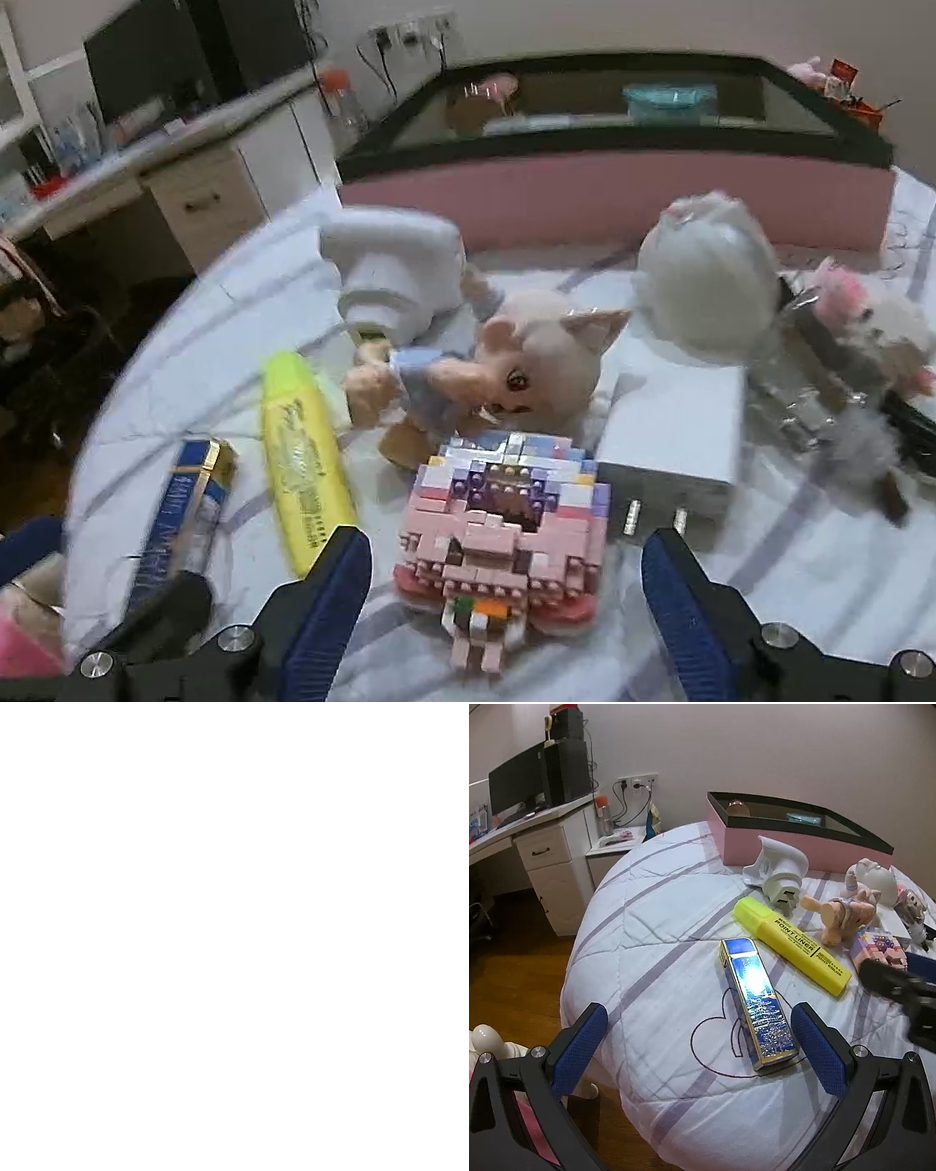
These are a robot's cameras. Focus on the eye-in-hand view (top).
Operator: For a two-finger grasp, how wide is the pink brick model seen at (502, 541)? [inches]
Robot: 1.8 in.
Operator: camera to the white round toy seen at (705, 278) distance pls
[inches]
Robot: 5.7 in.
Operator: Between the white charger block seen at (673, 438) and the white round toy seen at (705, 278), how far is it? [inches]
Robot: 2.0 in.
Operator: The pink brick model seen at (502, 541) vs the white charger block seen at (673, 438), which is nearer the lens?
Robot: The pink brick model.
